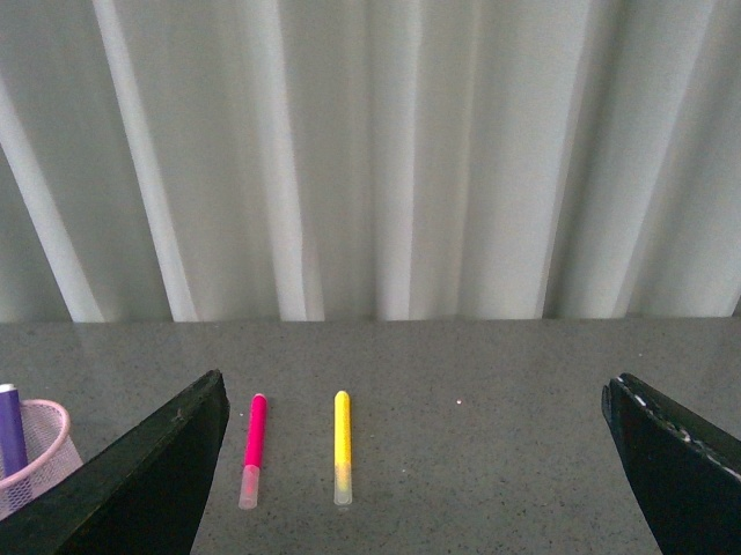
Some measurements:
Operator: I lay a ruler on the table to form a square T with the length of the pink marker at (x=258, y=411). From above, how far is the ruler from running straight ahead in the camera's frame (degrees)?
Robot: 84°
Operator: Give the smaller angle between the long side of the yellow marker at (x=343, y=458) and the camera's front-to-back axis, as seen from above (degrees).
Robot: 3°
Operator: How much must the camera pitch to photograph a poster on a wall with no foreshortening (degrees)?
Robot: 27°
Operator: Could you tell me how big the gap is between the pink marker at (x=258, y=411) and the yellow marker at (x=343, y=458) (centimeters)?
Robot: 6.8 centimeters
